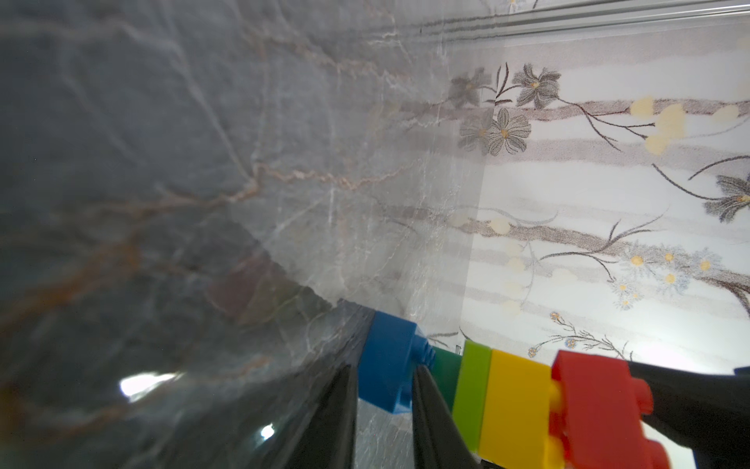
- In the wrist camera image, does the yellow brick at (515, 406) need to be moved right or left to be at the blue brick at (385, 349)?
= left
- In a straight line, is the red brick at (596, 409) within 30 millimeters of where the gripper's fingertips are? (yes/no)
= No.
